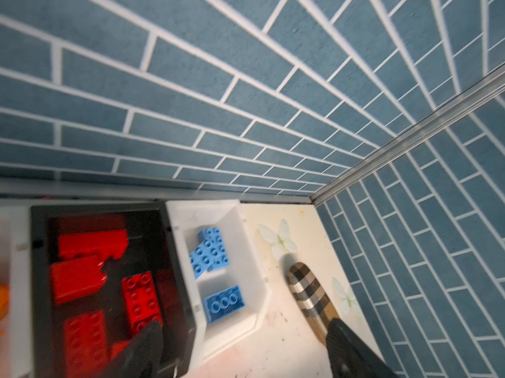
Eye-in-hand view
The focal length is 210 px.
- A cursor meant for the light-blue studded brick located at 224,302 was placed on the long red studded plastic brick located at 85,327 by mistake. Which direction, as seen in this photo, corrects it: left or right?
= right
- When rendering a z-buffer whose values increase with distance from the camera, which has the larger value, the light-blue studded brick located at 224,302 or the long red studded plastic brick located at 85,327?
= the light-blue studded brick
- In this frame rotated by 180 degrees, is the light-blue studded brick located at 224,302 to the right or left of the long red studded plastic brick located at 85,327?
= left
- Making a collage where they overlap and the real depth order is kept, which of the long red studded plastic brick located at 85,327 or the light-blue studded brick located at 224,302 goes behind?
= the light-blue studded brick
